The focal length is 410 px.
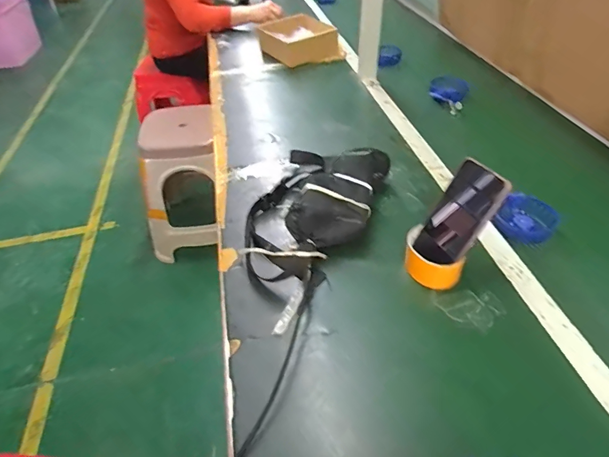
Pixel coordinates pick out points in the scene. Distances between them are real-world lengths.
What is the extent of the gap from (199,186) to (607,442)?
4.972ft

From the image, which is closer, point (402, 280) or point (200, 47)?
point (402, 280)

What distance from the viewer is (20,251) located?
1576 mm

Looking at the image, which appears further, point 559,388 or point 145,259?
point 145,259

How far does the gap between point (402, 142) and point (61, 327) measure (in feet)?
4.047

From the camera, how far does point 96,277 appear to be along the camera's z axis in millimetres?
1569

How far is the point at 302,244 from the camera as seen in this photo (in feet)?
1.922

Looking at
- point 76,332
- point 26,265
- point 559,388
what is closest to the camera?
point 559,388

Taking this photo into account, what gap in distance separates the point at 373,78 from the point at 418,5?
1.114 metres

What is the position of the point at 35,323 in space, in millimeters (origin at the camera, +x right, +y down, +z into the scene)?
(-906, 319, 1374)

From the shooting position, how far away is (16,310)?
1406mm

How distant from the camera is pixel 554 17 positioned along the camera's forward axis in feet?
2.624

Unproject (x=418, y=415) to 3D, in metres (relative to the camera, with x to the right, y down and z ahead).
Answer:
(0.154, 0.251, 0.548)

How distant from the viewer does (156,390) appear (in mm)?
1253

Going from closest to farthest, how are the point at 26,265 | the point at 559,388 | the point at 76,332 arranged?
the point at 559,388, the point at 76,332, the point at 26,265

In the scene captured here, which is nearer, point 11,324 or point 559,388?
point 559,388

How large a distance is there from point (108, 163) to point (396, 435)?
6.344 feet

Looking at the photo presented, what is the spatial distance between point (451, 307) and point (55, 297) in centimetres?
138.6

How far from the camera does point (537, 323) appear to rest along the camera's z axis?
52.9 centimetres

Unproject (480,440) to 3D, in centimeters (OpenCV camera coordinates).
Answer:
(22.6, 27.2, 52.3)

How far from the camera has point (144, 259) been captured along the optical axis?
5.232ft

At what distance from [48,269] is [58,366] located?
1.456ft

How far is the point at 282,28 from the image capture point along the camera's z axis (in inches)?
49.84
